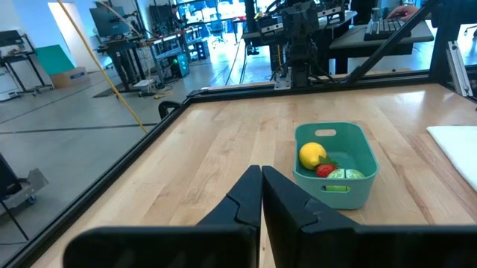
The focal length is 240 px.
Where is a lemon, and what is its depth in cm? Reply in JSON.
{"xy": [311, 151], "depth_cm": 37.0}
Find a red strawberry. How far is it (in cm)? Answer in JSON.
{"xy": [325, 168], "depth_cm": 34.4}
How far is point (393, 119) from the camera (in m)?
0.497
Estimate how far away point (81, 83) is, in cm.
545.4
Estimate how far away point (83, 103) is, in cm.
411.5
